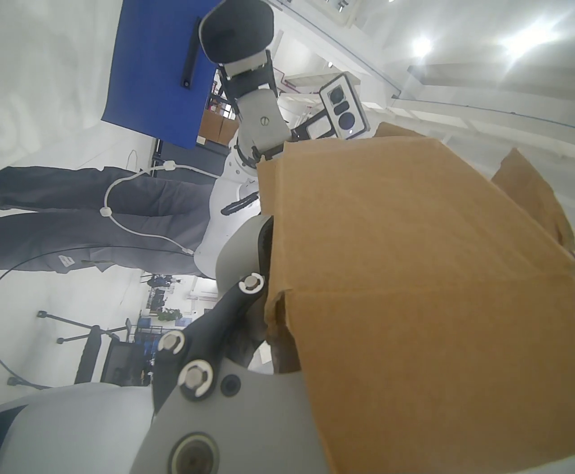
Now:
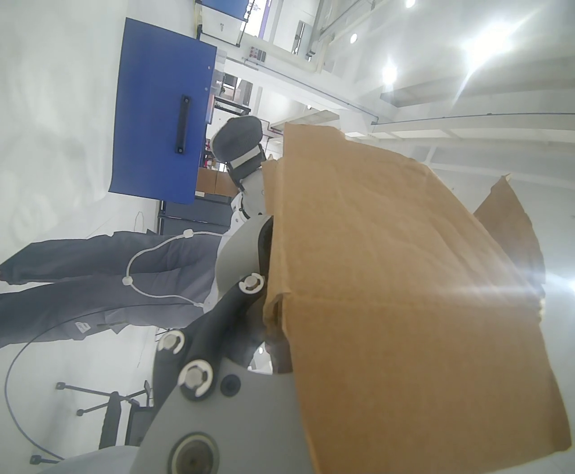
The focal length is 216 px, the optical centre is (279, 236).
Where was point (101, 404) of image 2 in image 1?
[82, 335]
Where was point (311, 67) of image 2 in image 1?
[341, 19]
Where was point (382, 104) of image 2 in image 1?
[407, 77]
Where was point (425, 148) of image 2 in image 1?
[440, 134]
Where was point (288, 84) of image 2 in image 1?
[313, 33]
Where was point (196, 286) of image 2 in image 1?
[188, 236]
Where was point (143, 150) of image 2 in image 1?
[144, 77]
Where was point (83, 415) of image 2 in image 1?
[63, 344]
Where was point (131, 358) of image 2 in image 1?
[114, 296]
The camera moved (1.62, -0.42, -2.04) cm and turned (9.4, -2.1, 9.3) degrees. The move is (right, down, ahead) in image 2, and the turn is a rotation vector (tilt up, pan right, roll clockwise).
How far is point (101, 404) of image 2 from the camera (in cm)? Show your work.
Same point in image 1: (82, 335)
Lens distortion: too large to triangulate
Depth: about 190.4 cm
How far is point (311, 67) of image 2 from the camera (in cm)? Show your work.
Same point in image 1: (341, 19)
Lens distortion: too large to triangulate
Depth: about 508.2 cm
